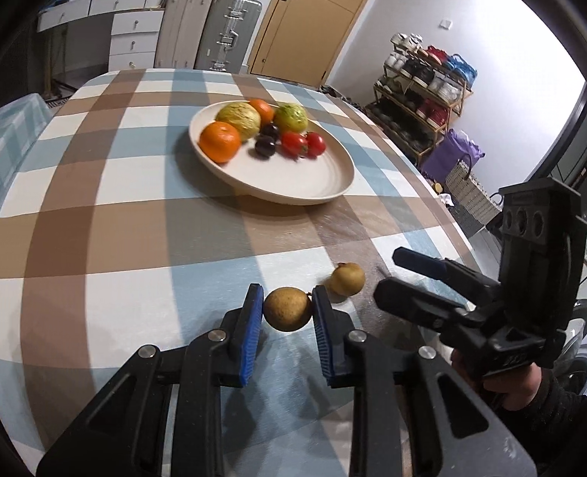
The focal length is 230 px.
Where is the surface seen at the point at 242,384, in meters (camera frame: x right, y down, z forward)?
(-0.017, 0.051, 0.068)

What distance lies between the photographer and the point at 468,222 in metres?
0.97

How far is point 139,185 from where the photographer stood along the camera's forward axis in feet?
0.56

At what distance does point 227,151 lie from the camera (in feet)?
0.67

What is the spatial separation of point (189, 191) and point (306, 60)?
2.56m

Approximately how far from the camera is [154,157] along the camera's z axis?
0.20 metres

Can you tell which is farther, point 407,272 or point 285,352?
point 407,272

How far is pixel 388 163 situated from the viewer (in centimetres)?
40.5

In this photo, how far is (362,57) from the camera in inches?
71.54

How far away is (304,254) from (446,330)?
12.9cm

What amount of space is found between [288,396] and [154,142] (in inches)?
10.66

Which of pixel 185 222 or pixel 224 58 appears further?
pixel 224 58

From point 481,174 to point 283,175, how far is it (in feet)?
5.75

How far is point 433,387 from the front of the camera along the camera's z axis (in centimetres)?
5.2

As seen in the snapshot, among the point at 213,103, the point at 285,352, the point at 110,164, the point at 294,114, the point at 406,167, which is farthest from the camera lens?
the point at 406,167

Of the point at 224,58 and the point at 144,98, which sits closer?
the point at 144,98

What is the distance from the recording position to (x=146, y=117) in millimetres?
231

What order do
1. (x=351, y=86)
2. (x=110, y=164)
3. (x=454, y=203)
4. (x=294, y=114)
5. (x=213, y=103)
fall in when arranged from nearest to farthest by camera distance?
(x=110, y=164)
(x=294, y=114)
(x=213, y=103)
(x=454, y=203)
(x=351, y=86)

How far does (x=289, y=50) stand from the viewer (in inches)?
70.41

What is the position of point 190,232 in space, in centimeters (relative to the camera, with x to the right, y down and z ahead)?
(-7.9, -0.4, 16.7)

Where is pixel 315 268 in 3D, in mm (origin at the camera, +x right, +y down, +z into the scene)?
(19, 25, 194)

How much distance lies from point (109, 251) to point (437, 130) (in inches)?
68.17

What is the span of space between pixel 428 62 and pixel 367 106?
686 mm
